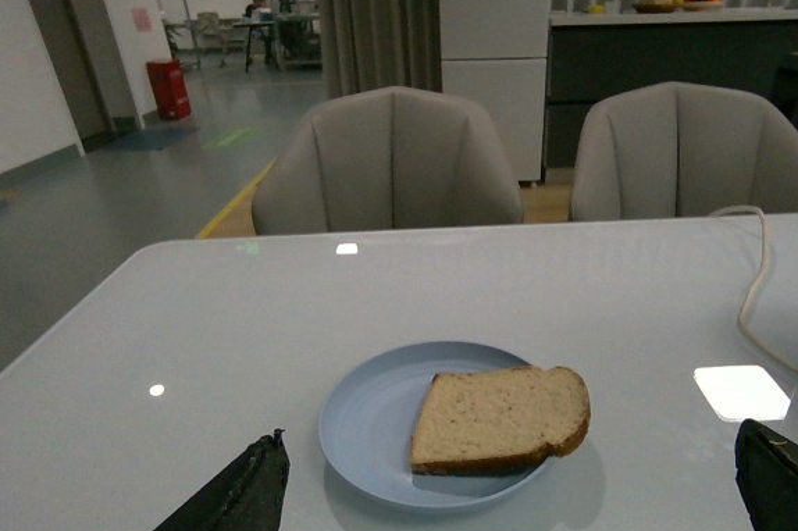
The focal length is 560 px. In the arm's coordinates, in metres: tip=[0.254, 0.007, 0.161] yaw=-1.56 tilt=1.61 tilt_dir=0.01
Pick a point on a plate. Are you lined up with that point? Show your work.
Plate: pixel (369, 420)
Going straight down, the gripper lands: below the image
Error right in the image ≈ -0.068 m
Error up in the image ≈ 0.293 m
Image right, in the arm's axes = (cos(yaw), sin(yaw)) = (cos(-1.56), sin(-1.56)) = (0.011, -1.000)
Image up, in the arm's axes = (-sin(yaw), cos(yaw)) = (1.000, 0.011)
Move = error right × image right + error up × image up = -0.068 × (0.011, -1.000) + 0.293 × (1.000, 0.011) = (0.292, 0.071) m
New position = tip + move = (0.254, 0.007) + (0.292, 0.071) = (0.546, 0.078) m
Length of the move = √(0.292² + 0.071²) = 0.301 m
Lined up (within 0.02 m)? 0.301 ≥ 0.02, so no
